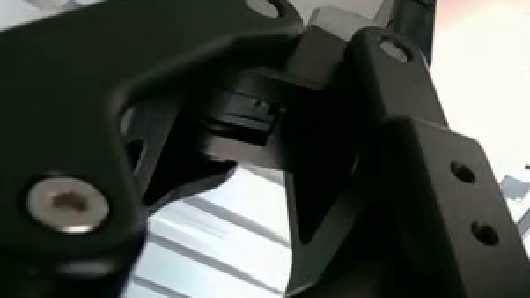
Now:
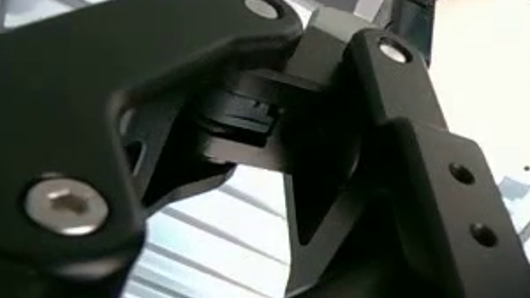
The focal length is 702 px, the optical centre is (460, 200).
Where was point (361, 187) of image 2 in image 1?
on the gripper
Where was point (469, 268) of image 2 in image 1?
on the gripper
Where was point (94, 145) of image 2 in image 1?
on the gripper
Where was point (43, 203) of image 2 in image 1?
on the gripper
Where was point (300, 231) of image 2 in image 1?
on the gripper
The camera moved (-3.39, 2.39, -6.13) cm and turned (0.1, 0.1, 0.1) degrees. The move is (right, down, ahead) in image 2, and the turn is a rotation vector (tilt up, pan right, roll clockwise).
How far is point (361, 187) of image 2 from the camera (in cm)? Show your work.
Match in image 1: it moves with the camera, so can't triangulate
Estimated depth ~ 9.8 cm
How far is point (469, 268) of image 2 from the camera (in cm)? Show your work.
Match in image 1: it moves with the camera, so can't triangulate
Estimated depth ~ 7.7 cm
